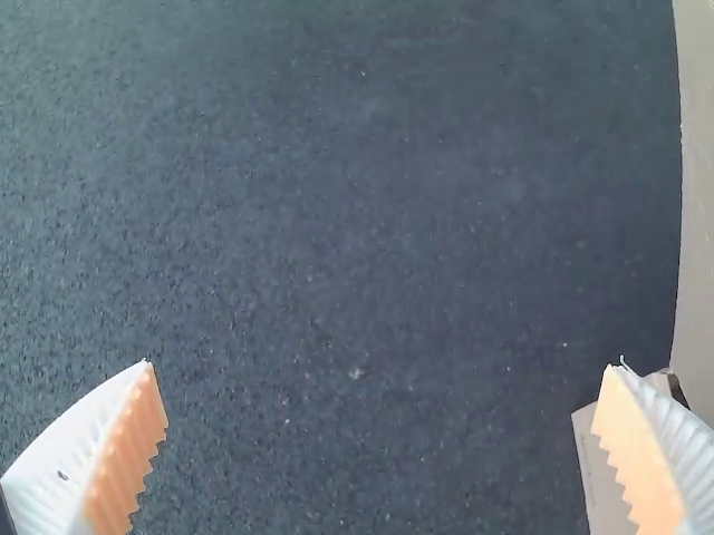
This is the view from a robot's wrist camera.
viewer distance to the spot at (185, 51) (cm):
32.1
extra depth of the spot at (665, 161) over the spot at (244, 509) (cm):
7.0
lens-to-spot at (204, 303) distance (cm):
26.7
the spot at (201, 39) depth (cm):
32.4
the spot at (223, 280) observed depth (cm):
27.1
